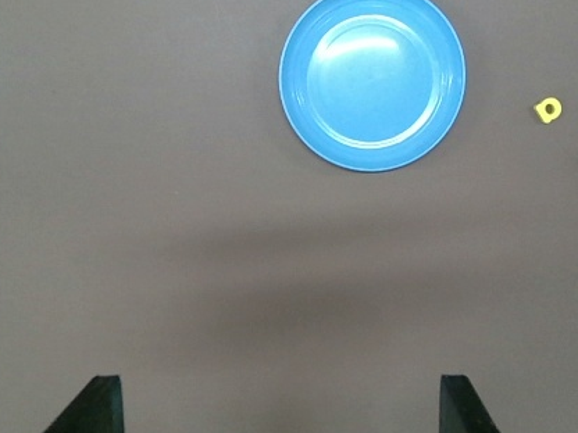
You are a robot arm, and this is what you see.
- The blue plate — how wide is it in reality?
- The width of the blue plate is 196mm.
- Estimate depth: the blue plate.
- The z-distance from the camera to the blue plate is 584mm.
